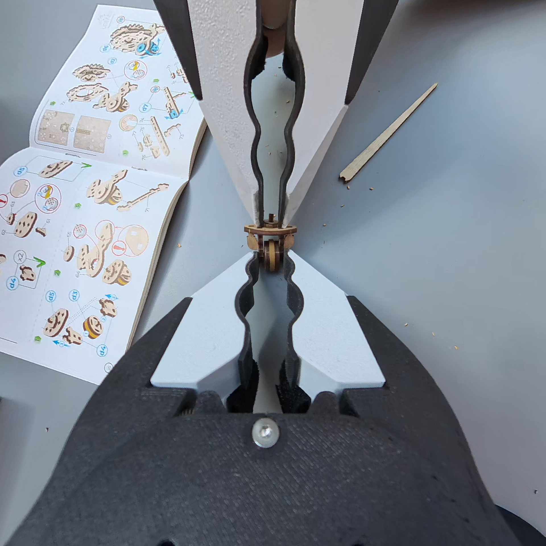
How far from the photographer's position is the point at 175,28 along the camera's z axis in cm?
8.7

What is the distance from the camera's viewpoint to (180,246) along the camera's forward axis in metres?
0.166

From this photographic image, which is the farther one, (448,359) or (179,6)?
(448,359)

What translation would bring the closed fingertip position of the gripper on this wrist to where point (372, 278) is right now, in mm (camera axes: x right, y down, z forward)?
(67, 18, 0)

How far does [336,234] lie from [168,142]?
145mm

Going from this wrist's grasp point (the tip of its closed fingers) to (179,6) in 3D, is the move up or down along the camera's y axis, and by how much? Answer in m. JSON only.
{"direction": "up", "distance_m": 0.083}

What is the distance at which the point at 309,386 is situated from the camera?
70 millimetres

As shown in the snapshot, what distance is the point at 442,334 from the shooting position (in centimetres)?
14.3

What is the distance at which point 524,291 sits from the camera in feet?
0.472

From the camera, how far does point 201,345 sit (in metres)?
0.075

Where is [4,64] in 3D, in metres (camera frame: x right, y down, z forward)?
(-0.246, -0.191, 0.210)

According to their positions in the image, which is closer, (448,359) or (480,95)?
(448,359)

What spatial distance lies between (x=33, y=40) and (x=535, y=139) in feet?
1.407

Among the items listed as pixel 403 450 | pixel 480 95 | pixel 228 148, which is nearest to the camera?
pixel 403 450

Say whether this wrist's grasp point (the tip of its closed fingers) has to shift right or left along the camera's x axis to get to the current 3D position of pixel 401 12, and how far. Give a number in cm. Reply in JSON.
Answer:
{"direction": "right", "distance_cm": 10.7}

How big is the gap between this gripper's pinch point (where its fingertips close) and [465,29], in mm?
237

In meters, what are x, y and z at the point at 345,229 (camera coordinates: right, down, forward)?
(0.051, -0.030, 0.160)

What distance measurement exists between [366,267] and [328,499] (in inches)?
5.21

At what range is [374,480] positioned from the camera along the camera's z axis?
1.71 inches

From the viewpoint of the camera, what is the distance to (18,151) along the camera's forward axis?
0.625 feet

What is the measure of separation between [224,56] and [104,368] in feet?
0.609

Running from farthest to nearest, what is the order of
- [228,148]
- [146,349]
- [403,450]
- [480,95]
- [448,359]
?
1. [480,95]
2. [448,359]
3. [228,148]
4. [146,349]
5. [403,450]

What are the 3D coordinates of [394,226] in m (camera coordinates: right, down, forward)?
(0.084, -0.032, 0.158)

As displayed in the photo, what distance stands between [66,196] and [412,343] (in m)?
0.259

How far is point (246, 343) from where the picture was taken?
0.076m

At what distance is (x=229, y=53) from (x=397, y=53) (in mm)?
172
